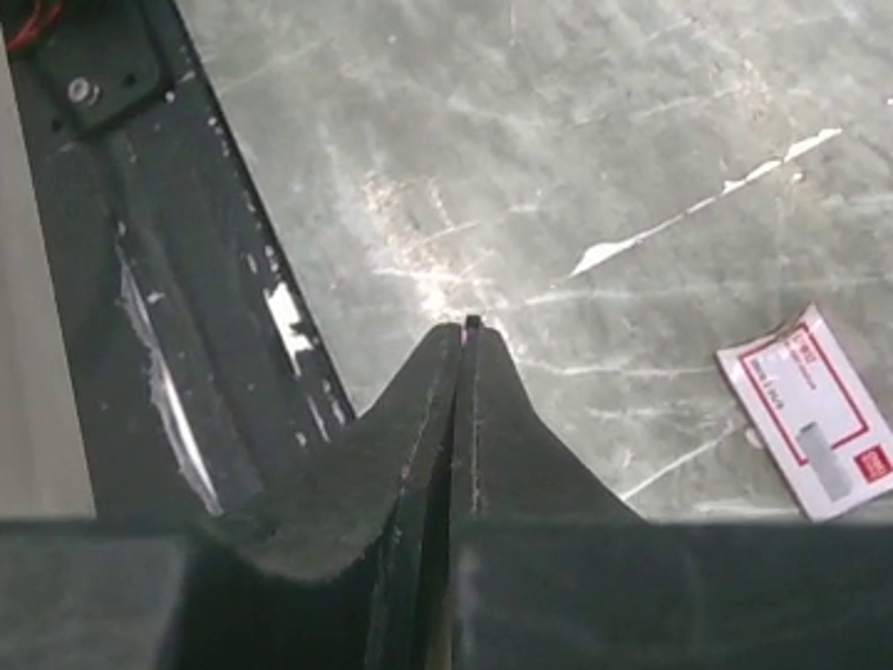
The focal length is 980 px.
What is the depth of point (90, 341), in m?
0.415
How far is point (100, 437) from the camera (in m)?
0.407
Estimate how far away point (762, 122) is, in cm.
36.7
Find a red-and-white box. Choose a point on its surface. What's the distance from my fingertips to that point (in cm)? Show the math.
Where the fingertips would meet: pixel (464, 347), depth: about 14.9 cm
Red-and-white box: pixel (837, 452), depth: about 33.1 cm
Ahead = object depth - fingertip depth = 33.1 - 14.9 = 18.2 cm
Right of the fingertips: about 12.0 cm
Down from the fingertips: about 5.9 cm
Straight-line distance = sqrt(ahead^2 + right^2 + down^2) = sqrt(18.2^2 + 12.0^2 + 5.9^2) = 22.6 cm
